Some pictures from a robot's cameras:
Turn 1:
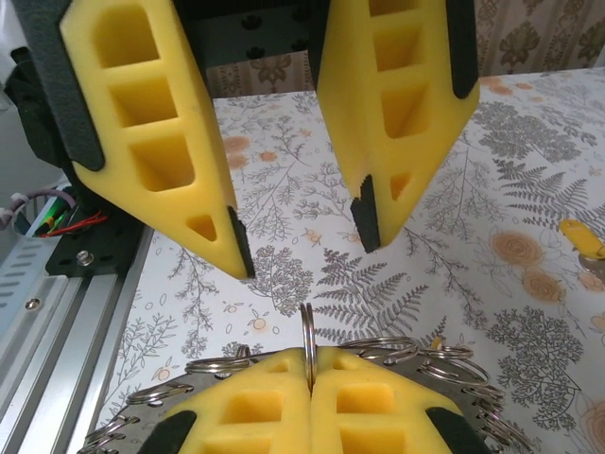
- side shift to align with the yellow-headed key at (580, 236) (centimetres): right 23.6
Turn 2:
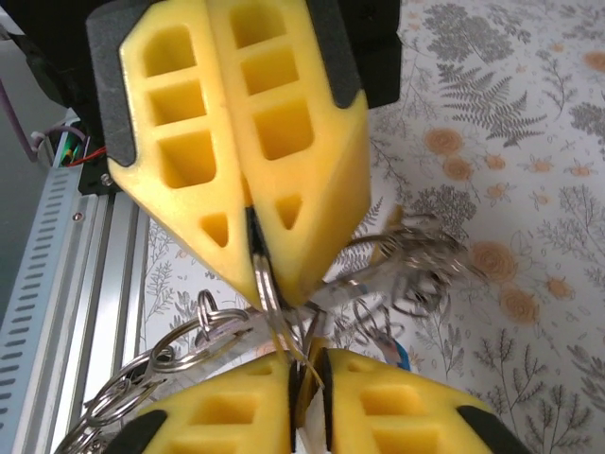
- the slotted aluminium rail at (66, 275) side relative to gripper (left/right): left
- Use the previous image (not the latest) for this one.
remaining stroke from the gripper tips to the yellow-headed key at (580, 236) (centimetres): 20.7
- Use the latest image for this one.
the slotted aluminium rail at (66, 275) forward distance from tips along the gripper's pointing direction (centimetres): 23.5
